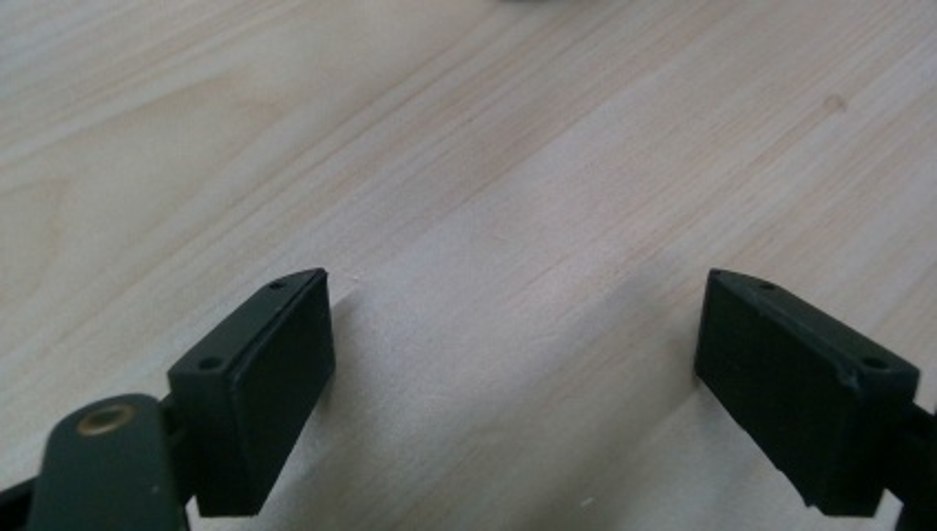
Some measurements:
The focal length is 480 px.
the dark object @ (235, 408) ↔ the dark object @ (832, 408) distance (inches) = 3
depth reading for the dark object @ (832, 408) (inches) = 3
